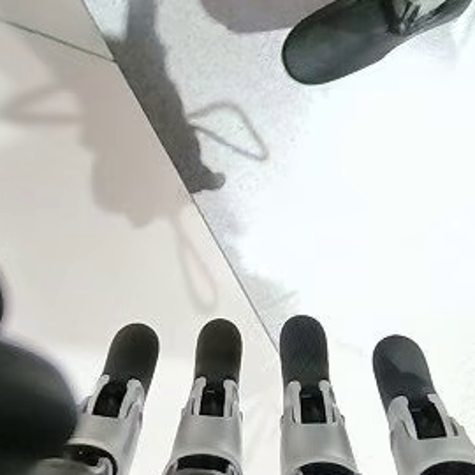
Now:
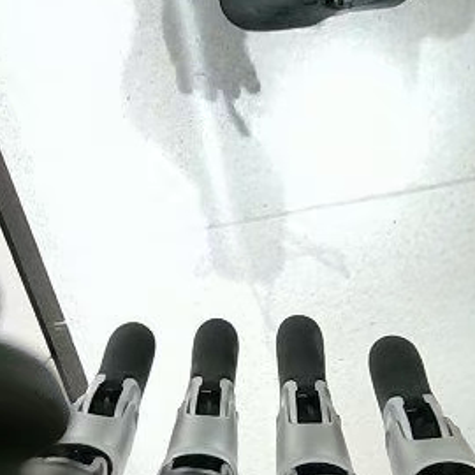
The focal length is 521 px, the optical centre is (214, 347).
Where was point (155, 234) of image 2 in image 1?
[377, 247]
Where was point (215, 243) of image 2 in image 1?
[445, 236]
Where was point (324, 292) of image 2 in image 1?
out of view
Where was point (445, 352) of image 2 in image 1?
out of view
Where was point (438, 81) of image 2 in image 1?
out of view
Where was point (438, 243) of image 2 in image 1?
out of view
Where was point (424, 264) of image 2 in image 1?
out of view
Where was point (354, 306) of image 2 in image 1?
out of view
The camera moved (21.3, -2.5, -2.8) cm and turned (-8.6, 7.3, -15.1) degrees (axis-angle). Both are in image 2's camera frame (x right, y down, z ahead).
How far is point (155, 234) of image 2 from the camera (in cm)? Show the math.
Same point in image 1: (377, 247)
Lens distortion: small
Without the rotation = (377, 247) rotated by (8.6, -7.3, 15.1) degrees = (342, 207)
Parallax in x = 342 - 155 = 187 px
Pixels from centre = 342 - 214 = 128 px
Depth = (focal length * move right - pixels from centre * move ahead) / parallax = (521 * 21.3 - 128 * (-2.8)) / 187 = (11097.3 - (-358.4)) / 187 = 11455.7 / 187 = 61.3 cm
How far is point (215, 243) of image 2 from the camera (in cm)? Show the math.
Same point in image 1: (445, 236)
Lens distortion: small
Without the rotation = (445, 236) rotated by (8.6, -7.3, 15.1) degrees = (407, 215)
Parallax in x = 407 - 215 = 192 px
Pixels from centre = 407 - 214 = 193 px
Depth = (focal length * move right - pixels from centre * move ahead) / parallax = (521 * 21.3 - 193 * (-2.8)) / 192 = (11097.3 - (-540.4)) / 192 = 11637.7 / 192 = 60.6 cm
